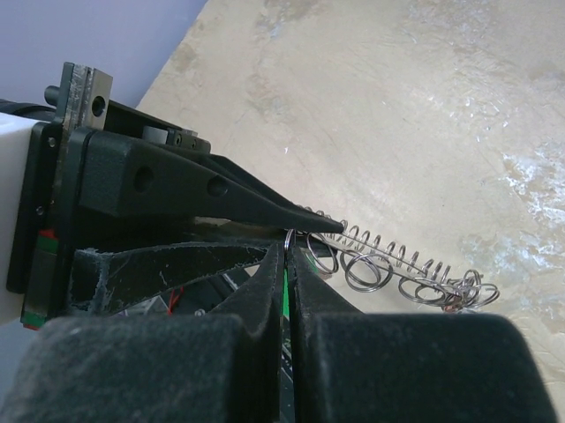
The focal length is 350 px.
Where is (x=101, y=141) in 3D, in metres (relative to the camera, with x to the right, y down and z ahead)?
(-0.050, -0.020, 0.091)

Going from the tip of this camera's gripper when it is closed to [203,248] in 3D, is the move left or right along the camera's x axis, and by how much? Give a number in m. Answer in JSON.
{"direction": "left", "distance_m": 0.030}

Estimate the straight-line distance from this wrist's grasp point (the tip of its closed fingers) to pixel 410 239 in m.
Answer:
0.230

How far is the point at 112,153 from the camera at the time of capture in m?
0.091

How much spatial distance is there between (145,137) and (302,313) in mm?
105

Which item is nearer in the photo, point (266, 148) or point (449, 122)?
point (449, 122)

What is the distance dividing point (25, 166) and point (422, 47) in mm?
392

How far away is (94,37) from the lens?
0.489 metres

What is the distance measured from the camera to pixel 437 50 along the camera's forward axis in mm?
363

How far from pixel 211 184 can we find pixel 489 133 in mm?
305

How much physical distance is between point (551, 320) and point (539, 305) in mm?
14

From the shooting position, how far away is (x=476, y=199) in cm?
32.3

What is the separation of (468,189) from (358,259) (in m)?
0.215

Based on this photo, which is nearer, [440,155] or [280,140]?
[440,155]

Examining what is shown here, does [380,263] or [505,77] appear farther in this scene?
[505,77]

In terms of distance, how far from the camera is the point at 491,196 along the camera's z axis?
31.8 cm

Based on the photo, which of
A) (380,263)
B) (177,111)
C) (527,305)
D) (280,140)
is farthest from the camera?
(177,111)

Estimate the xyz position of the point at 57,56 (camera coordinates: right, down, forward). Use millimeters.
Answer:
(-320, -221, 475)

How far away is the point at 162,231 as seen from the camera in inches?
5.09

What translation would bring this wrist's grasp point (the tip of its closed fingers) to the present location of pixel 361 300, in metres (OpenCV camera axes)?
(0.076, 0.071, 0.206)

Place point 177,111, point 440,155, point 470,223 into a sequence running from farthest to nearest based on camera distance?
point 177,111 > point 440,155 > point 470,223

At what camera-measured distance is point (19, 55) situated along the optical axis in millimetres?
448

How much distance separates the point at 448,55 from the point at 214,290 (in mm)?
374

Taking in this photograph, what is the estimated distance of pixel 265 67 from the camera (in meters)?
0.465

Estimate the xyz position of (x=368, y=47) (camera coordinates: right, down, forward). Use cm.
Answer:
(9.3, -19.7, 40.0)

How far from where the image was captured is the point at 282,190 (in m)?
0.420

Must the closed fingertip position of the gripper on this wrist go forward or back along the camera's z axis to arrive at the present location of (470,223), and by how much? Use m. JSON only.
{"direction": "forward", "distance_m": 0.172}
